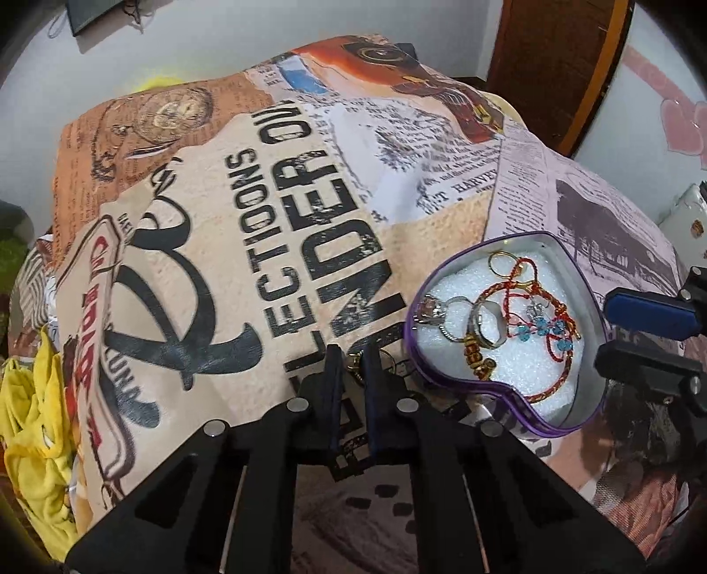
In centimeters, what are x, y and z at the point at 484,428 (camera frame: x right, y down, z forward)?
(3.8, 4.2, 6.5)

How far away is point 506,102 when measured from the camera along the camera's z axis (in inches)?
13.88

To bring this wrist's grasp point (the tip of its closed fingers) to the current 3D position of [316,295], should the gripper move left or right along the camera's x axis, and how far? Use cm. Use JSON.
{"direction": "left", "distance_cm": 1.9}

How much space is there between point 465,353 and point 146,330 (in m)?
0.15

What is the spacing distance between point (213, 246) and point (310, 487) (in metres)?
0.14

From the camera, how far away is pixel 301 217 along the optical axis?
0.15 meters

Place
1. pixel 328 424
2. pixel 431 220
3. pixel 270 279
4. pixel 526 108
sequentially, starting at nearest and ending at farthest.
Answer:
pixel 328 424, pixel 270 279, pixel 431 220, pixel 526 108

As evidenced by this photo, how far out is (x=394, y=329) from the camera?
0.425 feet

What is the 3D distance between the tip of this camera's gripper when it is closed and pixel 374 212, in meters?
0.08

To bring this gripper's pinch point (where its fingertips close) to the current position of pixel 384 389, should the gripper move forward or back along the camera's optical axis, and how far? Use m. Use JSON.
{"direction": "back", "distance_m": 0.043}

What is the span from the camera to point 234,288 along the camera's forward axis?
0.13 metres

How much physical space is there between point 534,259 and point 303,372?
12.7cm

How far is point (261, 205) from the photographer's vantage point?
15.5cm

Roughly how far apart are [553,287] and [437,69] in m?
1.95

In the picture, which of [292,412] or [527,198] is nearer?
[292,412]

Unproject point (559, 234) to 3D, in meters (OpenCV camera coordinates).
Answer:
(0.145, -0.036, 0.149)

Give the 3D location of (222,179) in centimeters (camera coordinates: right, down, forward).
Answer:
(-9.0, -7.2, 16.1)

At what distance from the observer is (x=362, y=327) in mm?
128

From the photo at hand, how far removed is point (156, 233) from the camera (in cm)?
13.9

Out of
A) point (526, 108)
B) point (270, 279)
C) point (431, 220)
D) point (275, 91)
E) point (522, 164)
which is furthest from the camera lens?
point (526, 108)

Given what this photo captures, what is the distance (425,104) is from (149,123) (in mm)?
377

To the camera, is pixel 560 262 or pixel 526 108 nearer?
pixel 560 262

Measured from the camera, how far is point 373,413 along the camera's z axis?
0.08 m

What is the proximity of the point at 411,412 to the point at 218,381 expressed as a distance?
89 mm

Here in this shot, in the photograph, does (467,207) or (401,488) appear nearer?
(401,488)

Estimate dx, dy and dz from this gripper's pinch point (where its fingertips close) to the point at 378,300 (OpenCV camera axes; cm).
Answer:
(1.2, -2.7, 0.3)

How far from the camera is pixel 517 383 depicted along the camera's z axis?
0.306 feet
